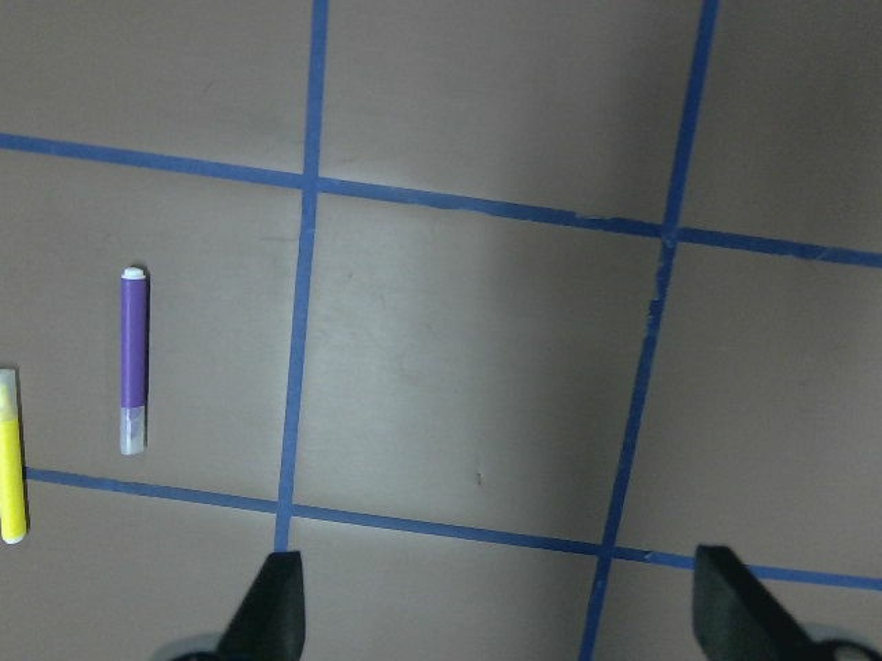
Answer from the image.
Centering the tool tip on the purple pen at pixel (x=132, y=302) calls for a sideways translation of 21.9 centimeters to the left.
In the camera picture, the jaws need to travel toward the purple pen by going up.
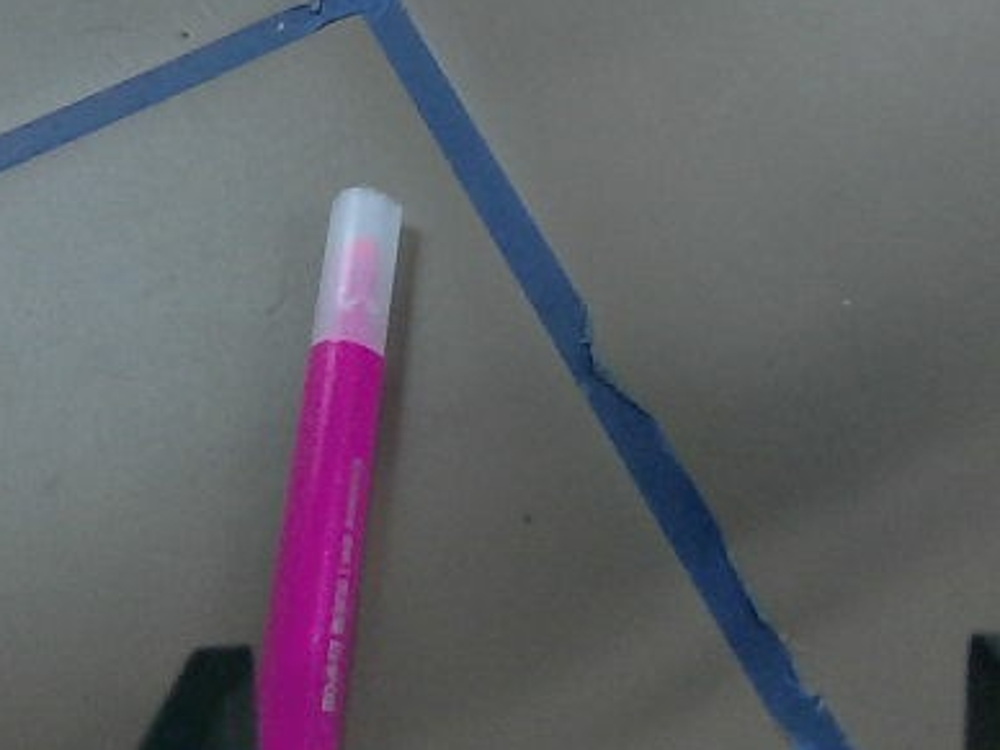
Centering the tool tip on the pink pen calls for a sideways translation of 4.9 centimeters to the left.
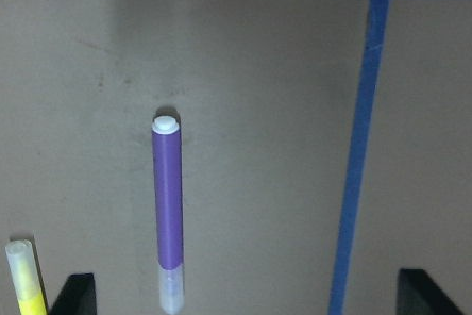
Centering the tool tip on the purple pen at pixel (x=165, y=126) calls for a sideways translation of 3.4 centimeters to the left.
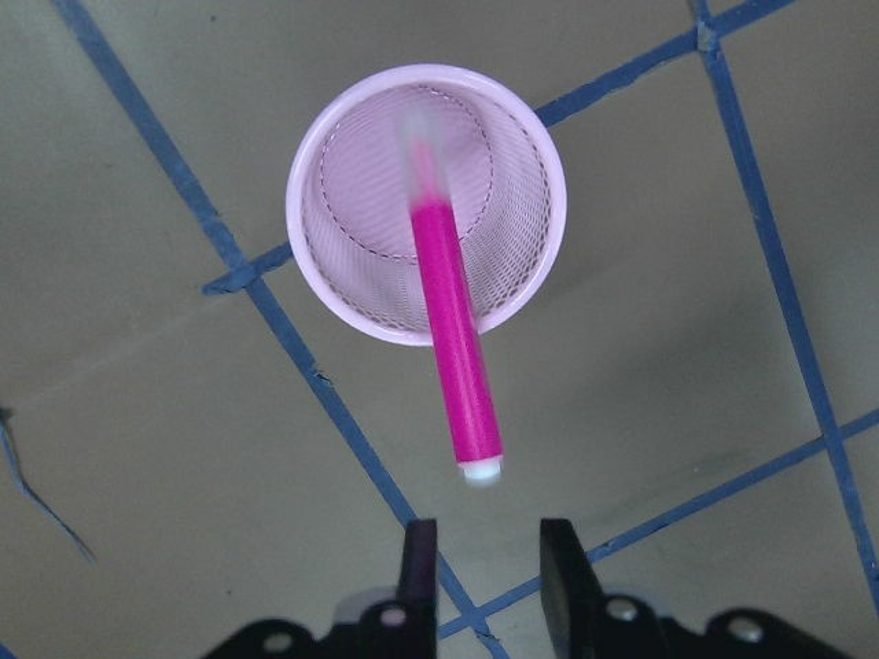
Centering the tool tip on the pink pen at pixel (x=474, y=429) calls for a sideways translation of 0.3 centimeters to the left.
